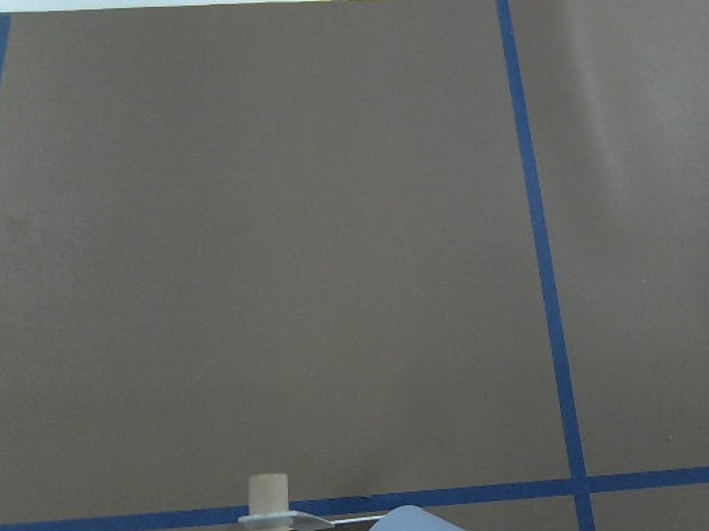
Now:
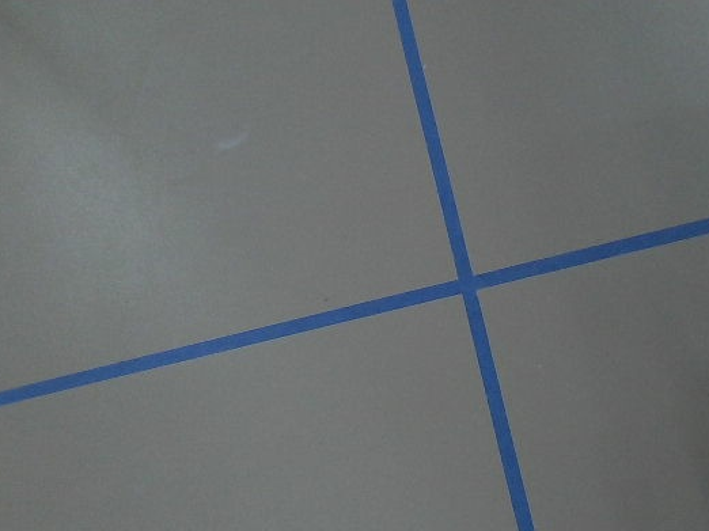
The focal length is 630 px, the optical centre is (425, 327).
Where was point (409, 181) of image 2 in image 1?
out of view
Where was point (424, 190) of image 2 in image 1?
out of view
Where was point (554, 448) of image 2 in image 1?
out of view
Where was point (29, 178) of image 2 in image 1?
out of view
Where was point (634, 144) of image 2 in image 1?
[145, 413]
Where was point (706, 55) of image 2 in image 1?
[245, 334]
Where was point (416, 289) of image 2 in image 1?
out of view
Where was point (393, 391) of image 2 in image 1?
out of view
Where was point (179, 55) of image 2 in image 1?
out of view
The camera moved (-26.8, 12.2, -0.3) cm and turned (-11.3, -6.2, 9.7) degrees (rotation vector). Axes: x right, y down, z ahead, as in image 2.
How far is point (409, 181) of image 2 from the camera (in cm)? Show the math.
In image 1: out of view, so can't triangulate
Depth by eye ~ 43.8 cm
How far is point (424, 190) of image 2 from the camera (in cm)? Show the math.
In image 1: out of view, so can't triangulate
Depth by eye ~ 43.6 cm
